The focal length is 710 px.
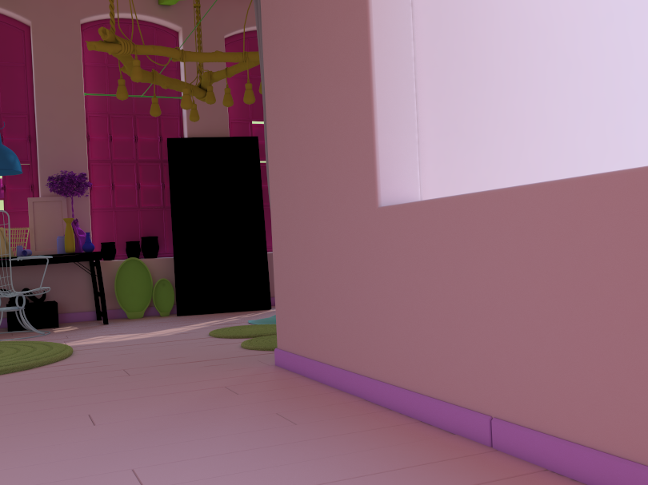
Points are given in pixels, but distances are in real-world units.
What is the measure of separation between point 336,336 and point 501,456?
1419 mm

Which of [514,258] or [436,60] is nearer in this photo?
[514,258]

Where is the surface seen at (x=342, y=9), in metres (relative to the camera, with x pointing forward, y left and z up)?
(3.53, -0.09, 1.15)

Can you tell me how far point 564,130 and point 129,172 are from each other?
621cm

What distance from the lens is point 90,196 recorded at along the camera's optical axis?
8.61m

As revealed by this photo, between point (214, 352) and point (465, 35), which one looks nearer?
point (465, 35)

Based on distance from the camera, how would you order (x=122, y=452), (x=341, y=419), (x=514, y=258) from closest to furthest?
(x=514, y=258), (x=122, y=452), (x=341, y=419)

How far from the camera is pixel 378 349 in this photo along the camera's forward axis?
332 cm

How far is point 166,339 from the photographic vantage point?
6146 mm

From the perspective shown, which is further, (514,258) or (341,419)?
(341,419)

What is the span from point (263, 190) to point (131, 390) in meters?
5.83

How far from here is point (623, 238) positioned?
201 centimetres

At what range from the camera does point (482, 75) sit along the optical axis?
11.9 ft

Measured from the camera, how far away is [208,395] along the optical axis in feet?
12.2

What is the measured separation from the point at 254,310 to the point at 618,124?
5.46 metres

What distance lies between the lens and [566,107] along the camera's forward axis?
3861mm

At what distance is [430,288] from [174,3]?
6792 millimetres

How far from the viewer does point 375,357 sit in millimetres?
3355

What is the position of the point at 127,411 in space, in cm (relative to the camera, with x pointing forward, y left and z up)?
(340, 95, -82)

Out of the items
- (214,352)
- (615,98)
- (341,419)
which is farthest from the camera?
(214,352)

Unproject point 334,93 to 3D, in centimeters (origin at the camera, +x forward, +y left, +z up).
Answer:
(365, -5, 76)

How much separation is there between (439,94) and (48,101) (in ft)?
20.0

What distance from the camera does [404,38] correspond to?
3362 millimetres
